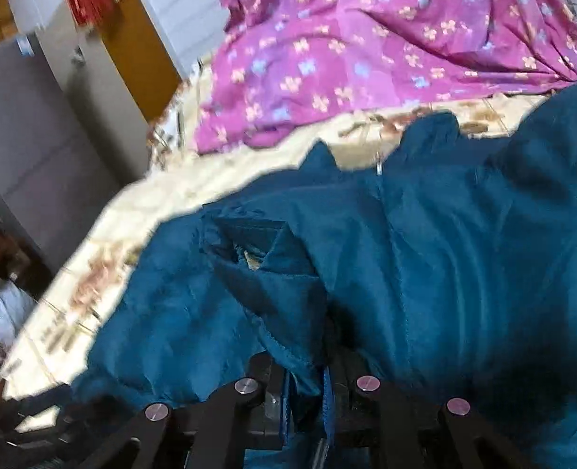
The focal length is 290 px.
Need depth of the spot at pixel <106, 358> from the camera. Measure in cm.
20.0 centimeters, roughly.
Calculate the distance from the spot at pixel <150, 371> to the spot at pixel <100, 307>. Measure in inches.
That's roughly 10.1 inches.
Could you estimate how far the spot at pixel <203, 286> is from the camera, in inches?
Estimated at 8.8 inches.
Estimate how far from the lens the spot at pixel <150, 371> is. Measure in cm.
Somewhere near 16.8 centimeters.
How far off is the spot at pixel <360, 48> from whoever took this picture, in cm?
57.3 centimeters from the camera.
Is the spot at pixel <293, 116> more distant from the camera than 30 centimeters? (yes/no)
Yes
